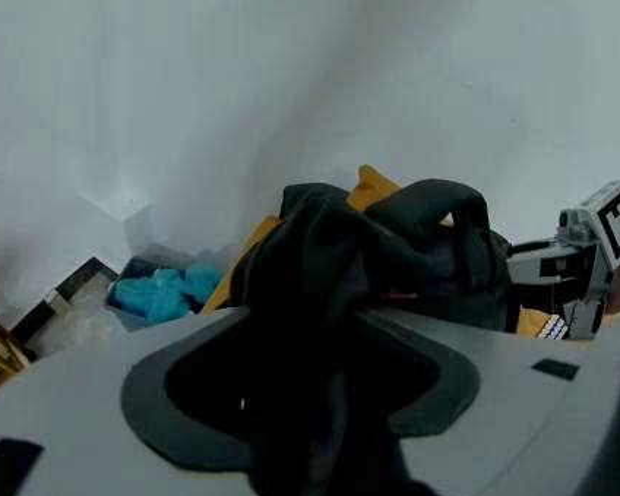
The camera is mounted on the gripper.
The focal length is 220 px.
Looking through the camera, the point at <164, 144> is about 17 inches away.
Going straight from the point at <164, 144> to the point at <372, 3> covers 21 inches.
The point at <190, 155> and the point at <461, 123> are 23 inches apart.
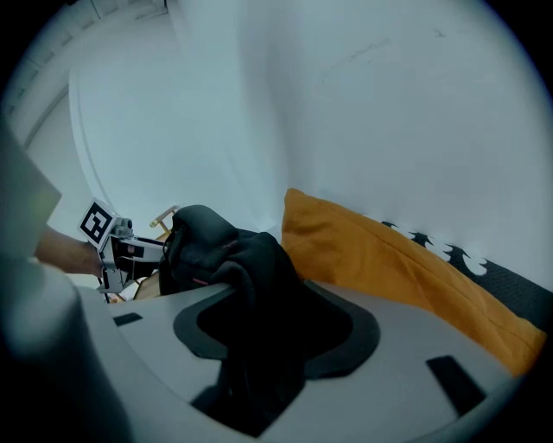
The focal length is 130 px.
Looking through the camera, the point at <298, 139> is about 12 inches away.
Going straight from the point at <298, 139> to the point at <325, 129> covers 4 inches.
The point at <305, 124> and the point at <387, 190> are 9 inches apart.
